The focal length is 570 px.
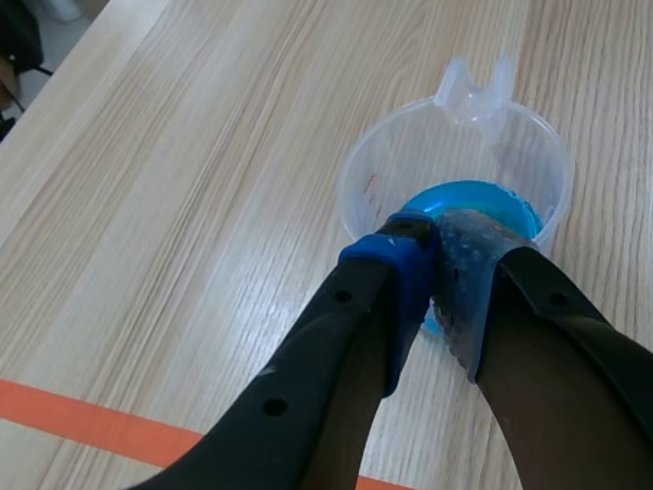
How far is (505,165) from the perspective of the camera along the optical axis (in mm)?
261

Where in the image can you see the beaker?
(457, 182)

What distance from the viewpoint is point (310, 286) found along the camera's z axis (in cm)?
31.7

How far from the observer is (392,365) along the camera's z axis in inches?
4.24

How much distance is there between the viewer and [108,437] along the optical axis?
0.988ft

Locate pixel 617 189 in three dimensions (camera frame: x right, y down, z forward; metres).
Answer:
(0.158, -0.030, 0.293)

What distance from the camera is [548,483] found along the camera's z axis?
8.5 centimetres

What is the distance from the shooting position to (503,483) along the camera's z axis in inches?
9.17

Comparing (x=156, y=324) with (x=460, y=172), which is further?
(x=156, y=324)

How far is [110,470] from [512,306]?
262 mm

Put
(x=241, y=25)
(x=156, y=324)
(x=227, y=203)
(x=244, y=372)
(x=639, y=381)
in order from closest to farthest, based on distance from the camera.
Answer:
(x=639, y=381) → (x=244, y=372) → (x=156, y=324) → (x=227, y=203) → (x=241, y=25)

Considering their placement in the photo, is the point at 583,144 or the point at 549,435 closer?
the point at 549,435

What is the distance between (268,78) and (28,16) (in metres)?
2.026

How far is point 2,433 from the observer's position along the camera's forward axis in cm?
32.3

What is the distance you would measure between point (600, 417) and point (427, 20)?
1.304 ft

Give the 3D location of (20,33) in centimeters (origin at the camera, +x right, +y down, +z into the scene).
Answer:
(-97.9, -68.2, 190.6)

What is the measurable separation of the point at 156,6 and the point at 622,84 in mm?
412

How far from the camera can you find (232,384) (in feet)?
0.976
